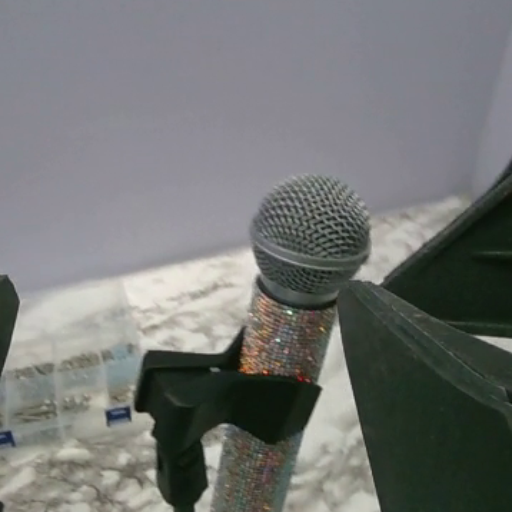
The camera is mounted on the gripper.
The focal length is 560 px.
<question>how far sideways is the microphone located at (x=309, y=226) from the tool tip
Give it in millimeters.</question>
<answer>Right 49mm</answer>
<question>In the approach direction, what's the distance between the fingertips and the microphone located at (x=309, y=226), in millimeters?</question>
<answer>Around 62mm</answer>
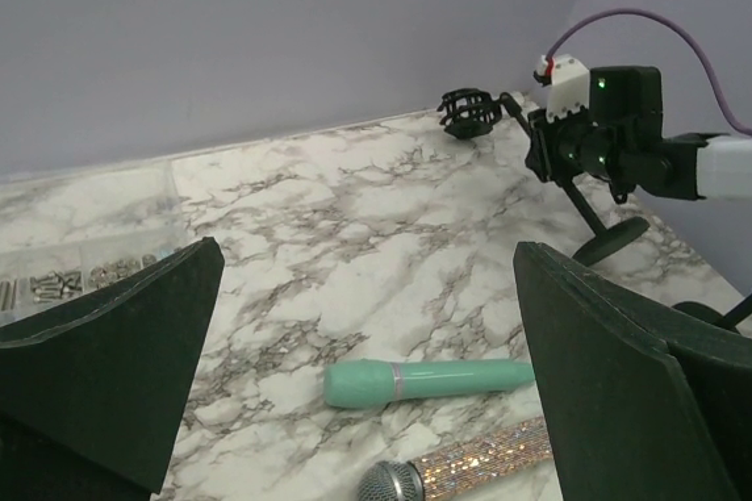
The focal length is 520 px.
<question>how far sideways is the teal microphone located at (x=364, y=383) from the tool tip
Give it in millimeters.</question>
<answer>Left 19mm</answer>
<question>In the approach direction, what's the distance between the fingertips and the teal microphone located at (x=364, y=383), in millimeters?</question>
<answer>Around 89mm</answer>
